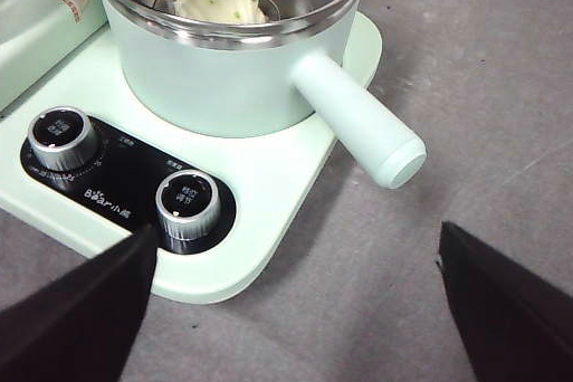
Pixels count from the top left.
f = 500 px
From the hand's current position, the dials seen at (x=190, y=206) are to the left.
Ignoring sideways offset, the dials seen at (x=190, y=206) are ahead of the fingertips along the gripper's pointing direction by 13 cm.
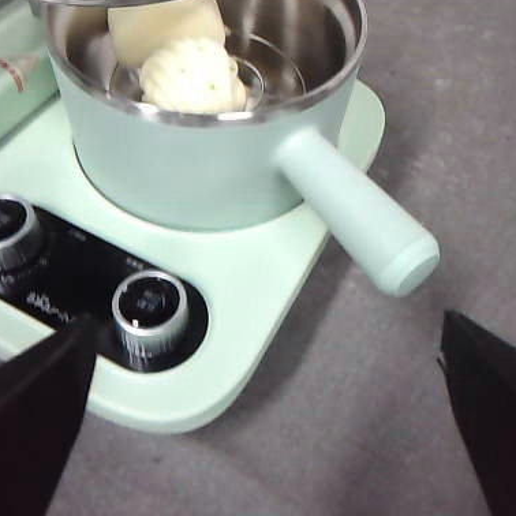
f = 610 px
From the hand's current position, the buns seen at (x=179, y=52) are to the left.
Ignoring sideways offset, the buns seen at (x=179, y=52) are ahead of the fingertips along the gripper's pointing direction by 21 cm.
